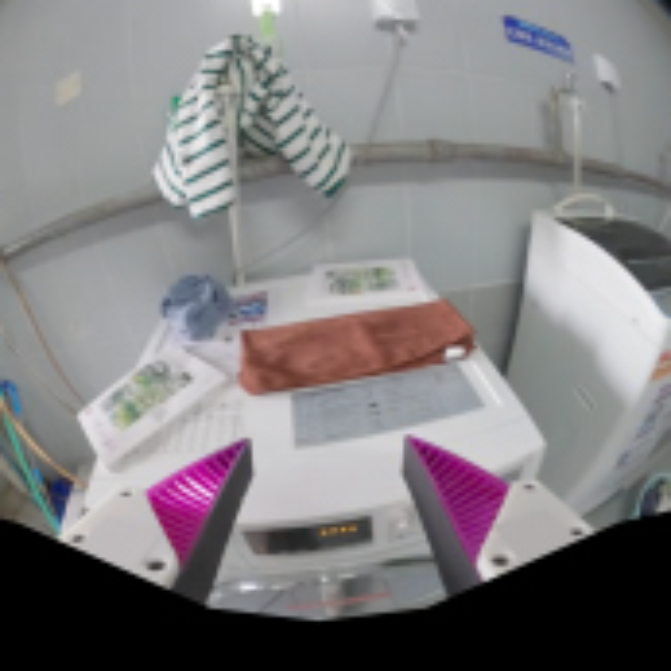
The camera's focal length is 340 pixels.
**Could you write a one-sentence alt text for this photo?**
A gripper with magenta-ridged fingers reaches toward a white appliance with a folded brown cloth on top, in a grey-walled laundry area.

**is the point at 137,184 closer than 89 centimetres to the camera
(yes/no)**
yes

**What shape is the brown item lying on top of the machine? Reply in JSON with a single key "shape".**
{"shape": "long rectangle"}

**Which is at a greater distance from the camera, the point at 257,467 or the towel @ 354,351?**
the towel @ 354,351

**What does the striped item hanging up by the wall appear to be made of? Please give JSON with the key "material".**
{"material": "fabric"}

